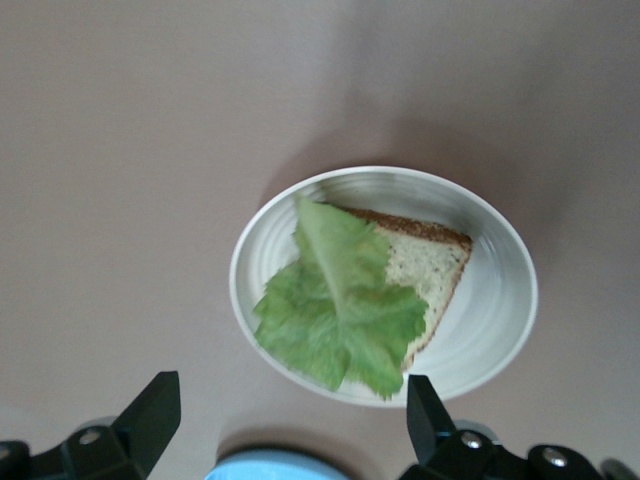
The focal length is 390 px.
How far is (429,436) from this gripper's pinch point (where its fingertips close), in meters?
0.06

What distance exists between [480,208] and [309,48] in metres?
0.13

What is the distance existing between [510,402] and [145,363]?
334 mm

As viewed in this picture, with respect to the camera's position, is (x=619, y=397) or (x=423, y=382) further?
(x=619, y=397)

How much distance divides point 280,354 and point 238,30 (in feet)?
0.71

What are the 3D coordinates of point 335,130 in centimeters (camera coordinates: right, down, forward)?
(0.8, -6.6, 22.8)

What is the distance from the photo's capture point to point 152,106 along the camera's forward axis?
240mm

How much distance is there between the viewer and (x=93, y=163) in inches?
10.56

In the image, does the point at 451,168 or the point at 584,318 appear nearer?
the point at 451,168

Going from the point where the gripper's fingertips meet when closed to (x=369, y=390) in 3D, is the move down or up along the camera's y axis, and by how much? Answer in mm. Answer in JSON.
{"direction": "down", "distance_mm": 60}

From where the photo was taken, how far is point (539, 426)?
0.33 meters

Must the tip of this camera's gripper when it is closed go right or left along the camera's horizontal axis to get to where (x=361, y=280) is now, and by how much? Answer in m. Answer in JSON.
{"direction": "right", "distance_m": 0.035}

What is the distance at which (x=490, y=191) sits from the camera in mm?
230

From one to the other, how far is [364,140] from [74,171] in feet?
0.68

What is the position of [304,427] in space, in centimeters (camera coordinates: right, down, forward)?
(-1.8, 18.6, 38.5)

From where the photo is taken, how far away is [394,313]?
24.6cm

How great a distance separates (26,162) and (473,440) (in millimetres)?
329

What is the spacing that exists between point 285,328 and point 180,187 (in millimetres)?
122

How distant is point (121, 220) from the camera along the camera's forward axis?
290mm

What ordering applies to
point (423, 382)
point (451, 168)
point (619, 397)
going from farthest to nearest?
point (619, 397) → point (451, 168) → point (423, 382)

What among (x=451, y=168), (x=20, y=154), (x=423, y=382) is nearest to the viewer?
(x=423, y=382)

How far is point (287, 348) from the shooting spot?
283 millimetres

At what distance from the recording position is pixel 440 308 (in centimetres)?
25.9

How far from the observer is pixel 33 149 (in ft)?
0.89

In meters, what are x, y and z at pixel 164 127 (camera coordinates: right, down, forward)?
(-0.101, -0.073, 0.245)

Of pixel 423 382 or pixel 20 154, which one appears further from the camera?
pixel 20 154

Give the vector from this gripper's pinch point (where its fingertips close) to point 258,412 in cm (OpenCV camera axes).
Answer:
(-5.3, 11.1, 22.1)
